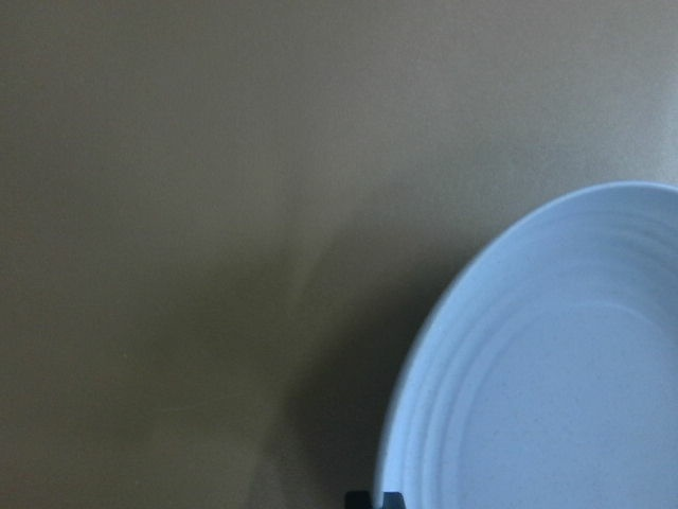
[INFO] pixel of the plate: 550,381
